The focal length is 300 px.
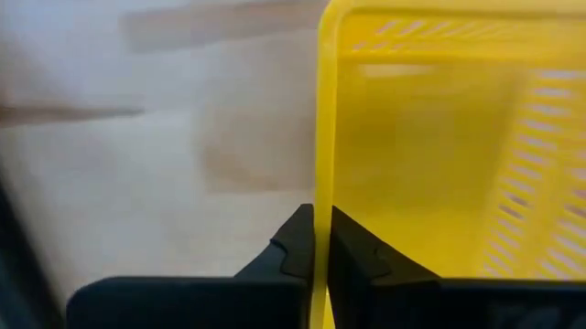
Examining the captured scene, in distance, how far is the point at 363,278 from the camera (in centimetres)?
6.1

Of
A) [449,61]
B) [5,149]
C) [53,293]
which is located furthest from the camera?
[53,293]

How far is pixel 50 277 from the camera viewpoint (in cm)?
19.3

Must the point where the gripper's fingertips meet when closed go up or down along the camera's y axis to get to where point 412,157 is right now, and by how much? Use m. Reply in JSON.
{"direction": "up", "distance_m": 0.024}

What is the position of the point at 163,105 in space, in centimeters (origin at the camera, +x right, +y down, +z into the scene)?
(-6.5, -3.1, 14.6)

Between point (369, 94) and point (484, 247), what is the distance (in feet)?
0.39

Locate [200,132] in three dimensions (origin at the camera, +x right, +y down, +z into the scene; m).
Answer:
(-0.048, -0.018, 0.151)

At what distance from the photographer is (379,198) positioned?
162 mm

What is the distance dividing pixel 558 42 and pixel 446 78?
4.7 centimetres

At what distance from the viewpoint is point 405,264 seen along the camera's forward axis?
63 mm

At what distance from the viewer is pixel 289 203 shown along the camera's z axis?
0.17 metres

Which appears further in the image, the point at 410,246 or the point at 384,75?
the point at 410,246

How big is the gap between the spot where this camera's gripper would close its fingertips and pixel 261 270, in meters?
0.05

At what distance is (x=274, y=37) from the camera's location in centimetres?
13.3

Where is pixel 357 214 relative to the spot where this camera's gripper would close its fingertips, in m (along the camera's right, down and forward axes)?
(0.025, 0.007, 0.056)

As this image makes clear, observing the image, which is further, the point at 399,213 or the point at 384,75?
the point at 399,213

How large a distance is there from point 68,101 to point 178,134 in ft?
0.18

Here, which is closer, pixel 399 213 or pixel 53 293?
pixel 399 213

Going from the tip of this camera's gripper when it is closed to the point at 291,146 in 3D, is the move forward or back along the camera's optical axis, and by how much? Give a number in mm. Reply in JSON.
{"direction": "forward", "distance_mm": 43}

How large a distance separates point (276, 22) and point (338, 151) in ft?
0.22

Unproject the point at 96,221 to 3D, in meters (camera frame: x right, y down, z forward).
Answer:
(-0.118, 0.033, 0.175)

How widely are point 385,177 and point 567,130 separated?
0.09 m

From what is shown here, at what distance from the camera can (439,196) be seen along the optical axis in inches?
6.43

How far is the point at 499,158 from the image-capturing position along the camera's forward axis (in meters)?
0.16

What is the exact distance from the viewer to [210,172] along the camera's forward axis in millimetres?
160

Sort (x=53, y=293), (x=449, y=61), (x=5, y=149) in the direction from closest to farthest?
(x=449, y=61) < (x=5, y=149) < (x=53, y=293)

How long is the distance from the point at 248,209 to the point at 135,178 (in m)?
0.07
